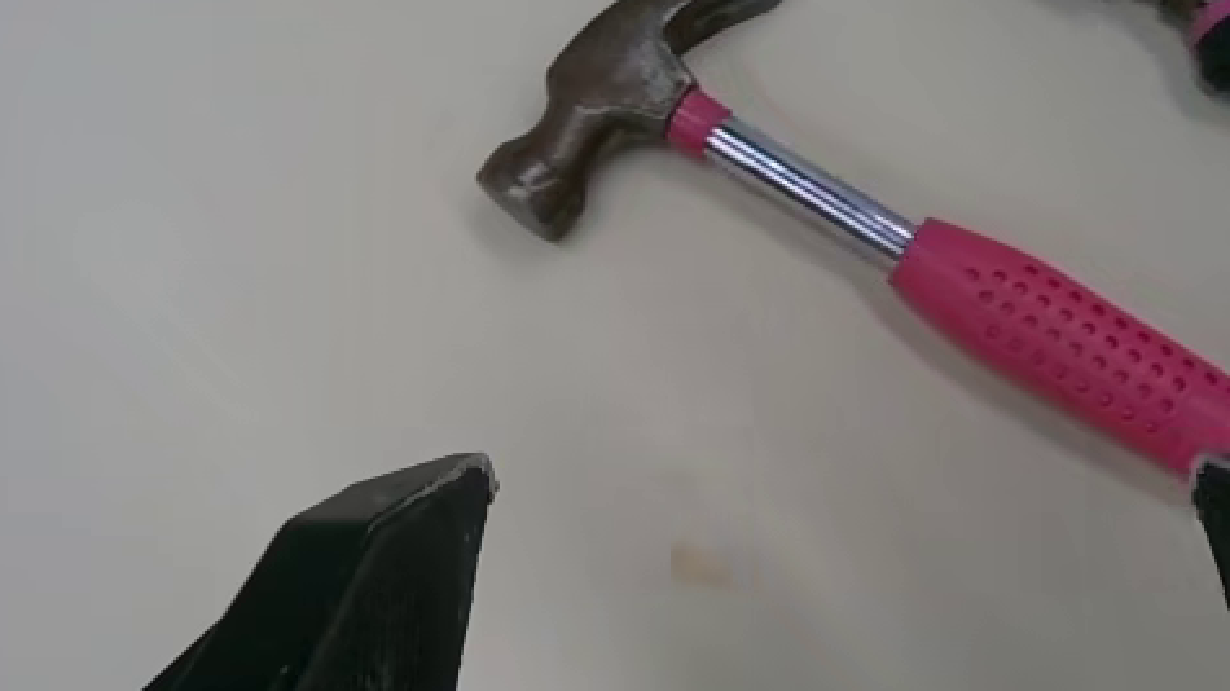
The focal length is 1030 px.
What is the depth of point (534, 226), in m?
0.200
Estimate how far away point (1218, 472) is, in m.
0.097
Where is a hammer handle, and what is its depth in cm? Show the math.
Location: (1021, 314)
Opposite edges: (1124, 444), (1179, 347)
Size in pixels = √((1179 − 1124)² + (444 − 347)²) = 112 px
True size ≈ 2.0 cm
Distance = focal length × true size / size in pixels = 1030 × 2.0 / 112 = 18.4 cm
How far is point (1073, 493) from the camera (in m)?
0.191
